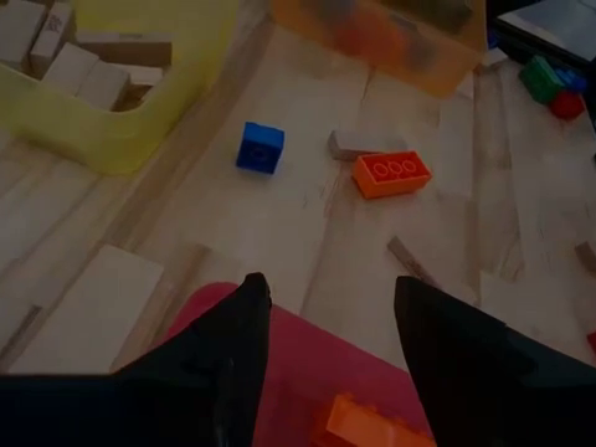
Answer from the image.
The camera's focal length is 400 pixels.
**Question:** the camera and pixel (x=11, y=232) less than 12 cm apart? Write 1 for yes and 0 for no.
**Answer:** 0

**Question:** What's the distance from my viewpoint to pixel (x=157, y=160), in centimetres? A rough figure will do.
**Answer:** 31 cm, roughly.

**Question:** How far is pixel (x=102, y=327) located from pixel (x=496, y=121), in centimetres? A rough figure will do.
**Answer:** Roughly 48 cm.

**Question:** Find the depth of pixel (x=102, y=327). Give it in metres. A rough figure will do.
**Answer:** About 0.23 m.

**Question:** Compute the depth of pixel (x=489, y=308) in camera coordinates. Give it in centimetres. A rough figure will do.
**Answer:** Around 32 cm.

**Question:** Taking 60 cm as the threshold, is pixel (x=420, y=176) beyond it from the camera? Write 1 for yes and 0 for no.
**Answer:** 0

